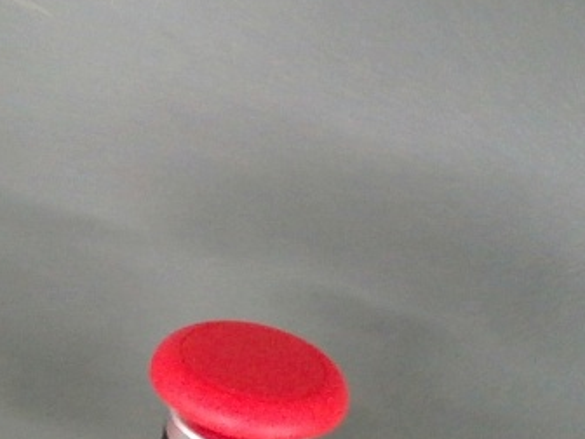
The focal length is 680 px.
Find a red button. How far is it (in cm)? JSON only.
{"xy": [248, 385], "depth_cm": 13.2}
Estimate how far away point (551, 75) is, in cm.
21.3
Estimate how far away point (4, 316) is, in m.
0.251
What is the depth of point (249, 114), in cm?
22.2
